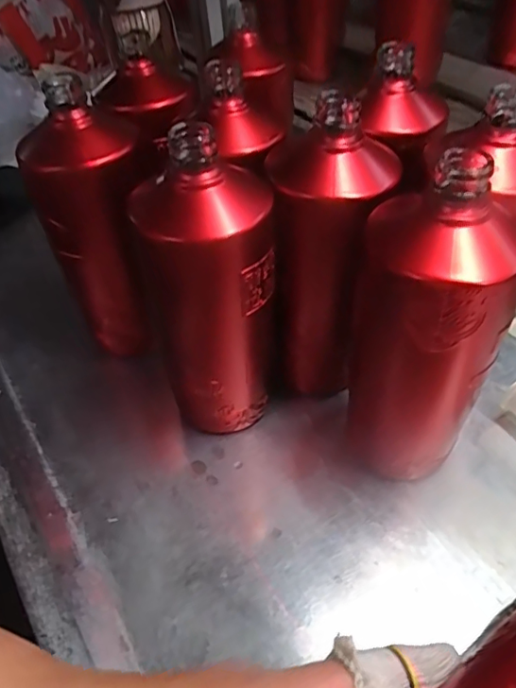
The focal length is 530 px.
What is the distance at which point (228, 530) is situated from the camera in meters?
0.35

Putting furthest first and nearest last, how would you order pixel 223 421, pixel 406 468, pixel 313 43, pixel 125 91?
1. pixel 313 43
2. pixel 125 91
3. pixel 223 421
4. pixel 406 468

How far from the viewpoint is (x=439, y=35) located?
66.7cm

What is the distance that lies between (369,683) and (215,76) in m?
0.37

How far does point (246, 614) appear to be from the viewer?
31.7 cm

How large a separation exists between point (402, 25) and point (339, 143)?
0.46 metres

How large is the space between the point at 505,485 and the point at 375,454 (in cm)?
9.9

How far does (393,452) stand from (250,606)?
0.13 m

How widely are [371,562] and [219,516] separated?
104 millimetres

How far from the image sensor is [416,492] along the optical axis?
368mm

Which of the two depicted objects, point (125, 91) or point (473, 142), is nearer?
point (473, 142)

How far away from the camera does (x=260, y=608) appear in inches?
12.56

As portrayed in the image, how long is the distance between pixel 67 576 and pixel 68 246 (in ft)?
0.75

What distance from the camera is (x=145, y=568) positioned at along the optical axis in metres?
0.34

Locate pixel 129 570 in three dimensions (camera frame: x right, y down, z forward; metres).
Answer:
(-0.082, 0.144, 0.339)

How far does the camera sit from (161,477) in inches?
15.21

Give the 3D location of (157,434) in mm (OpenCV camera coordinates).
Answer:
(-78, 70, 411)

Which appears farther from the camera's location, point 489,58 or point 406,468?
point 489,58

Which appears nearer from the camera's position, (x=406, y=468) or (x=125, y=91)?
(x=406, y=468)

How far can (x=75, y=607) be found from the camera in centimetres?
31.7

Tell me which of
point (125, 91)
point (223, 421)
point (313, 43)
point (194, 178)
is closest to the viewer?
point (194, 178)

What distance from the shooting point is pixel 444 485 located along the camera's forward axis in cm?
37.4

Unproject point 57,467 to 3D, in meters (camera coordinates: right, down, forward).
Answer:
(-0.151, 0.092, 0.399)
